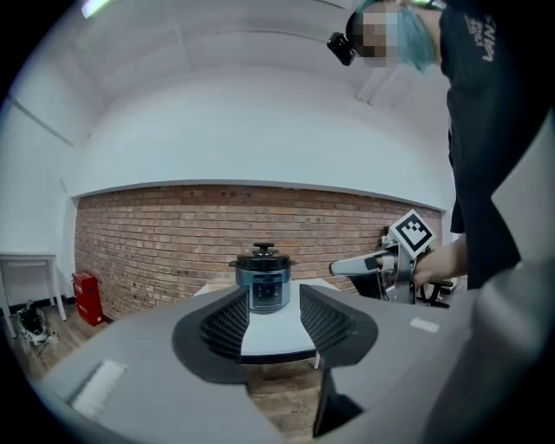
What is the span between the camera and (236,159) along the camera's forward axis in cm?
82.0

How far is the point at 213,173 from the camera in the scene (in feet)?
2.577

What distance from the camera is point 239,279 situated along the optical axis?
19.11 inches

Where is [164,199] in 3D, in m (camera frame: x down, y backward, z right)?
(-0.175, -0.841, -0.896)

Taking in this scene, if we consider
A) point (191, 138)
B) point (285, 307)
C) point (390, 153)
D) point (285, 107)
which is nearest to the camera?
point (285, 307)

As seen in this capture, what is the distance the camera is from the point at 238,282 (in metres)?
0.490

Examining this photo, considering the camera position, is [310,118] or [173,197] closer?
[173,197]

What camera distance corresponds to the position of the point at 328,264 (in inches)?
37.19

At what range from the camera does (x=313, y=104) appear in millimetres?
1011

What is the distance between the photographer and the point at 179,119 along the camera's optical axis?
0.806 meters

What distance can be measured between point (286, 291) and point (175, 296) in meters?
0.883

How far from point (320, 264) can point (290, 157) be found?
824mm

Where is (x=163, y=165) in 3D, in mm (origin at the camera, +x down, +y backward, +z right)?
(-413, -741, -840)

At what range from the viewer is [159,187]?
0.847m

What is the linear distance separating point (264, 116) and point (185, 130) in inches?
25.81

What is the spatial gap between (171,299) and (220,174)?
1002 mm

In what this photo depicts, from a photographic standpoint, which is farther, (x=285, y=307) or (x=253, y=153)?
(x=253, y=153)

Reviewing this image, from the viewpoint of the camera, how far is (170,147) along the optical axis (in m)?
0.765

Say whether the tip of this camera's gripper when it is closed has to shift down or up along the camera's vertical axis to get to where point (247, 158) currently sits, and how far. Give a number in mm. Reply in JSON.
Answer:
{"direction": "up", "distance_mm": 483}

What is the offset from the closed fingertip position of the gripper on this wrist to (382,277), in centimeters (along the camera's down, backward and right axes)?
(4.8, -7.5, 18.0)

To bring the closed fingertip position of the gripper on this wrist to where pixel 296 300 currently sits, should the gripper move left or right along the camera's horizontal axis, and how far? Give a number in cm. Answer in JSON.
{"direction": "right", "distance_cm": 8.2}

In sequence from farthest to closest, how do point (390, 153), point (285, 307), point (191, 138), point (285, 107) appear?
point (390, 153), point (285, 107), point (191, 138), point (285, 307)

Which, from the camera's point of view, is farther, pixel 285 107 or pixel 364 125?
pixel 364 125

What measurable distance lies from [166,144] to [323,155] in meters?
1.249

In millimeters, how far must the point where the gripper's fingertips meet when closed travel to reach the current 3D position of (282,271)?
404

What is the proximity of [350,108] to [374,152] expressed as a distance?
614 mm

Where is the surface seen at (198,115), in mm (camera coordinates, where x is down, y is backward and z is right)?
(-898, -832, -673)
